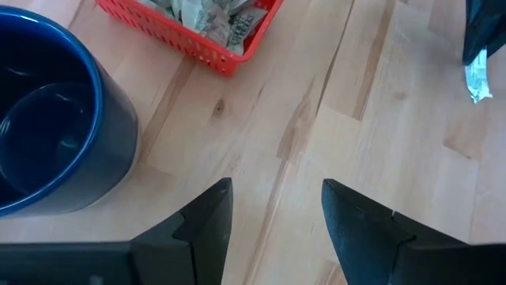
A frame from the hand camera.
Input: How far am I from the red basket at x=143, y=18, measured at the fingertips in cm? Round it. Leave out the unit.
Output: 17
